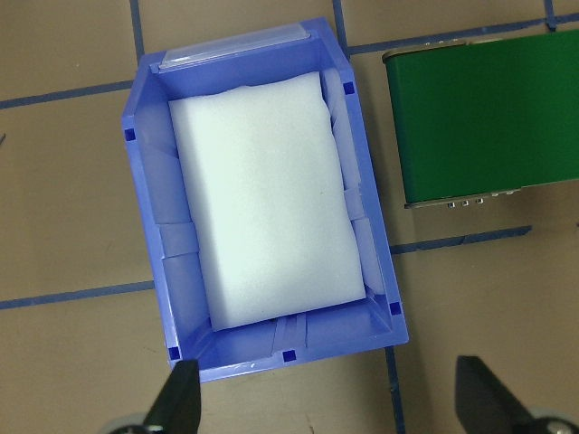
the spot at pixel (322, 250) depth from viewpoint - 452 millimetres.
farther of the spot at pixel (450, 145) and the spot at pixel (77, 348) - The spot at pixel (77, 348).
camera proximity the spot at pixel (131, 397) vs the spot at pixel (542, 89) - The spot at pixel (542, 89).
closer: the spot at pixel (163, 160) or the spot at pixel (96, 338) - The spot at pixel (163, 160).
